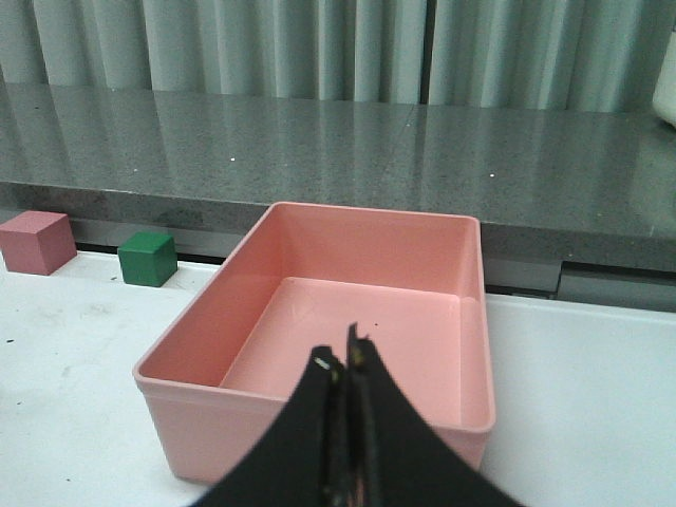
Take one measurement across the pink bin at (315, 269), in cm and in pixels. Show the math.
Real size ≈ 24.8 cm
Opposite edges: (152, 347), (486, 329)
Size in the image = sqrt((486 - 152)^2 + (347 - 329)^2) = 334 px
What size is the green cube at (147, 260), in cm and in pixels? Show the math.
Real size ≈ 6.7 cm
Opposite edges: (147, 232), (147, 285)
Size in the image = 285 - 232 = 53 px
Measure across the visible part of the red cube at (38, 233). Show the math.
Real size ≈ 8.3 cm
Opposite edges: (38, 211), (38, 274)
Size in the image = 274 - 211 = 63 px
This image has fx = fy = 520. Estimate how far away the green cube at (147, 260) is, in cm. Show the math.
Depth = focal length * real size / size in the image = 520 * 6.7 / 53 = 65.7 cm
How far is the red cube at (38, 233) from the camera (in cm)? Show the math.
Depth = focal length * real size / size in the image = 520 * 8.3 / 63 = 68.5 cm
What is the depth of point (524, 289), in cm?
62.9
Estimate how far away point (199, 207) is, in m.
0.653
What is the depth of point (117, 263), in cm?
69.5
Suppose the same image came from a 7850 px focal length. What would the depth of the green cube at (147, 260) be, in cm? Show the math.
Depth = focal length * real size / size in the image = 7850 * 6.7 / 53 = 992.4 cm
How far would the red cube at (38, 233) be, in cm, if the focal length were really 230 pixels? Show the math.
Depth = focal length * real size / size in the image = 230 * 8.3 / 63 = 30.3 cm
